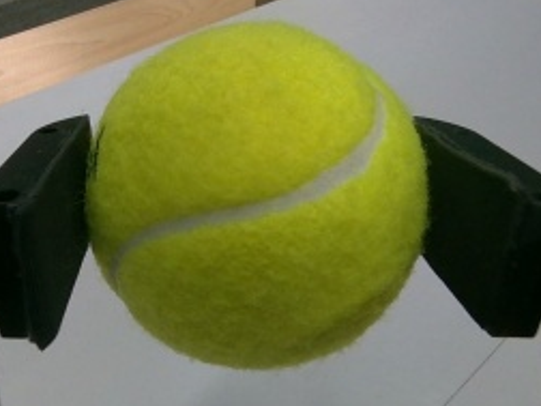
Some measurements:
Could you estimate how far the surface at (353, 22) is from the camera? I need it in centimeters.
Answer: 41.5 centimetres
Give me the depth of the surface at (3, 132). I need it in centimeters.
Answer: 28.3 centimetres
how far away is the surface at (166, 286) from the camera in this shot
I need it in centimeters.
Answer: 6.6 centimetres
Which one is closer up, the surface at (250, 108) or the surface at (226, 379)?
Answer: the surface at (250, 108)
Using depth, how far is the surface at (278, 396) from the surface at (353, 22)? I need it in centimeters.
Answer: 32.4 centimetres
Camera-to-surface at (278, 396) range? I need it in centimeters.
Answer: 21.7 centimetres
